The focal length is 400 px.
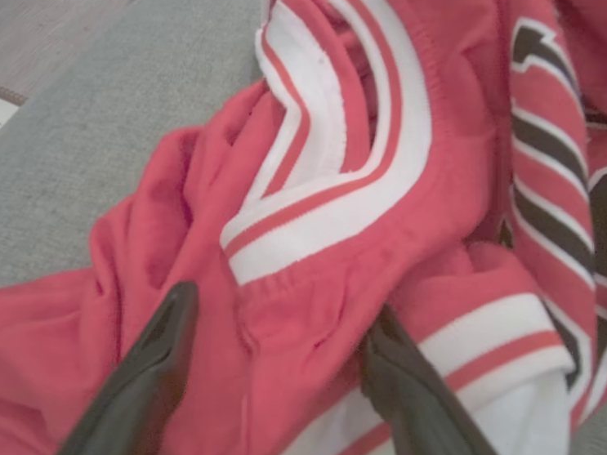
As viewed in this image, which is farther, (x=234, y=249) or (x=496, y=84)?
(x=496, y=84)

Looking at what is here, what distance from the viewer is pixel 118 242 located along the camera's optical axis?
109 millimetres

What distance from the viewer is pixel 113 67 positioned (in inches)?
7.45

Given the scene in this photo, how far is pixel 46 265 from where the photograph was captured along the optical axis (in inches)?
5.18

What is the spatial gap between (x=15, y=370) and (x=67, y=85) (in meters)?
0.138

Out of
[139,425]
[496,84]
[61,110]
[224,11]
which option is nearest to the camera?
[139,425]

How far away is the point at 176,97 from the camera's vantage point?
183mm

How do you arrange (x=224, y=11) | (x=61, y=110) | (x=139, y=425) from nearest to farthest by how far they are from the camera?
(x=139, y=425)
(x=61, y=110)
(x=224, y=11)

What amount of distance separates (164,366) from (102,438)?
0.018m

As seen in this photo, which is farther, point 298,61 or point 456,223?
point 298,61

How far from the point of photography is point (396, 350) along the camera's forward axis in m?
0.082

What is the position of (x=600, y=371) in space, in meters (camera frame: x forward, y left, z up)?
(0.100, -0.073, -0.036)

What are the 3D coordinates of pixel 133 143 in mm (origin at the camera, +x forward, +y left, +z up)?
(165, 71, 35)

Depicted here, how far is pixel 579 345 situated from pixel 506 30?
0.291 feet

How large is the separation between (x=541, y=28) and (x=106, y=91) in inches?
6.58

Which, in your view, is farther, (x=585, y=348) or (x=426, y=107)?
(x=426, y=107)

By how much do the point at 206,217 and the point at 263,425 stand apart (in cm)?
5.5

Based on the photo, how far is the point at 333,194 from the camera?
103mm

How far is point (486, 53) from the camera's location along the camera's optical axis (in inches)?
4.85

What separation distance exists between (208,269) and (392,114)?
0.070 m

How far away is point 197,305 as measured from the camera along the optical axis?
9.7cm

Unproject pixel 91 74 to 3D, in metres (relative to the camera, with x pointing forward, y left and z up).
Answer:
(0.185, 0.099, 0.072)

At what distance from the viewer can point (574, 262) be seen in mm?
93
